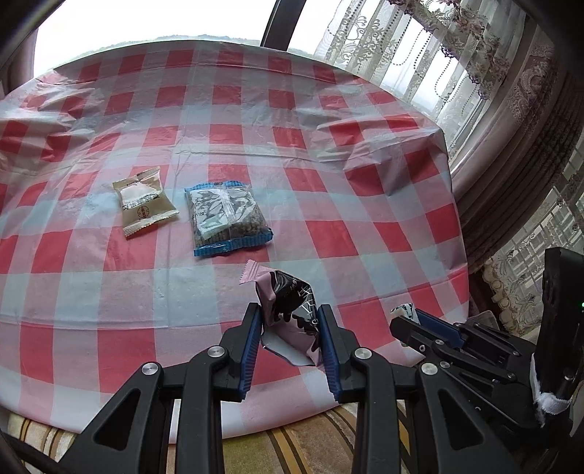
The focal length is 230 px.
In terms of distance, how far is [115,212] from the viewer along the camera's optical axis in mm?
198

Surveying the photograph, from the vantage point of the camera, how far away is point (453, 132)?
2.437 feet

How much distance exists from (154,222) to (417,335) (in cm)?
25.8

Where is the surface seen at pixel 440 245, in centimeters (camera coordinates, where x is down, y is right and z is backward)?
(-1.1, 25.3, -31.4)

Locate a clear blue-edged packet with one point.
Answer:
[226,220]

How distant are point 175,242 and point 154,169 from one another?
0.360ft

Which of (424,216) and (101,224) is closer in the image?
(101,224)

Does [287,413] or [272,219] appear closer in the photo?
[287,413]

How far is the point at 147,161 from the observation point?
257 mm

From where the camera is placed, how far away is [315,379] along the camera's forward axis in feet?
0.542

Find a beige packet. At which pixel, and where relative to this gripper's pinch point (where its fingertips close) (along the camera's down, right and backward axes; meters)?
(144,205), offset (-0.083, -0.150, -0.068)

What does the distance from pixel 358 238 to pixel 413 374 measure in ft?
0.756

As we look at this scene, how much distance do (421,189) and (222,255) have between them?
0.335 metres

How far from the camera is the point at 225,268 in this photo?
20.3cm

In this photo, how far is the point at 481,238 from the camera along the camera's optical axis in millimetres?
1190

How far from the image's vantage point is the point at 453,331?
13.7cm

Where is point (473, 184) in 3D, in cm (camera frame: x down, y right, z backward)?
(-32.9, 90.0, -77.7)

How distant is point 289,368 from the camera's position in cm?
16.8
